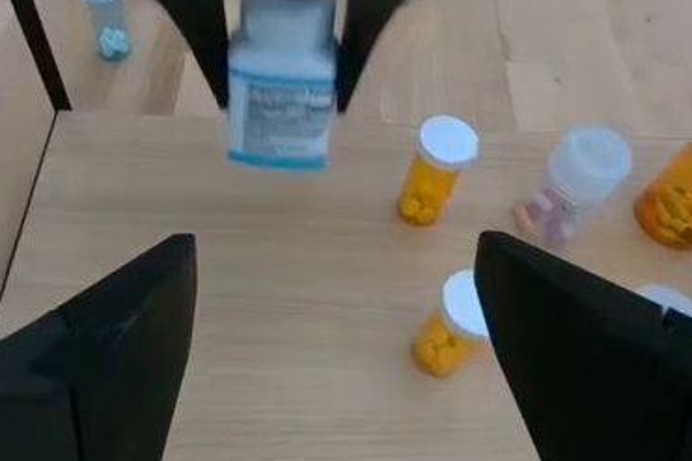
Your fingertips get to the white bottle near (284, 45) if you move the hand 0 inches left, 0 inches up and 6 inches forward.
